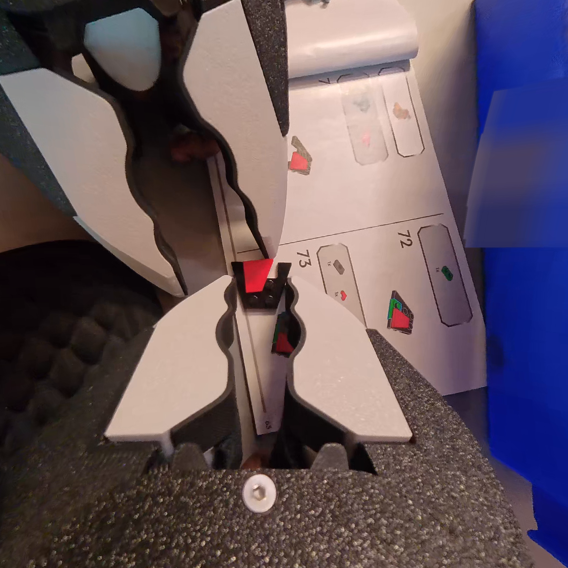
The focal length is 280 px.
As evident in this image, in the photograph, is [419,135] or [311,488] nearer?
[311,488]

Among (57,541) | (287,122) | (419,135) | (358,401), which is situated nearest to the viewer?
(57,541)

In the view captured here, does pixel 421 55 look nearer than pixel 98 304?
No

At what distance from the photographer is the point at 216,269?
0.15 m

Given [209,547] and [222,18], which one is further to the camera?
[222,18]

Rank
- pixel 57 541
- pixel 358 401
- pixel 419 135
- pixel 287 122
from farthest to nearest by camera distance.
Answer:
pixel 419 135 → pixel 287 122 → pixel 358 401 → pixel 57 541

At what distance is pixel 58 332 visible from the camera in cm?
11.9

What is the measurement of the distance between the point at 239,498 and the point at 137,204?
0.324 ft

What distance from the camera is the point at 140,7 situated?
0.09 metres

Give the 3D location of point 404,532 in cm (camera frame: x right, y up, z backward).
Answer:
(1.9, -4.0, -4.5)

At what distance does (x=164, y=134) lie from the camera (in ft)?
0.52

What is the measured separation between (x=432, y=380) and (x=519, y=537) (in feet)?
0.35

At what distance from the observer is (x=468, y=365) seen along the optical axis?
15.1cm

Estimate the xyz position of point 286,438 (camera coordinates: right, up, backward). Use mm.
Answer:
(1, -77, -135)

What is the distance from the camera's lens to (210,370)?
0.08 meters

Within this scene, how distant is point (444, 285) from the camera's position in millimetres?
158

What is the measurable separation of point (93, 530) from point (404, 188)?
18.3 centimetres

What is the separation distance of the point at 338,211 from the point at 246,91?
0.256ft

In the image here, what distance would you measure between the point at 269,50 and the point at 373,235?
3.78 inches

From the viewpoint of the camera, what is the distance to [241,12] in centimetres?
9.0

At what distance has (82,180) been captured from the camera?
0.09 metres

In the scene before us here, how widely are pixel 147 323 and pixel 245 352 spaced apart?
0.163ft

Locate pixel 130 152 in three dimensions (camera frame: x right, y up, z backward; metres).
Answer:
(-0.053, 0.045, -0.097)
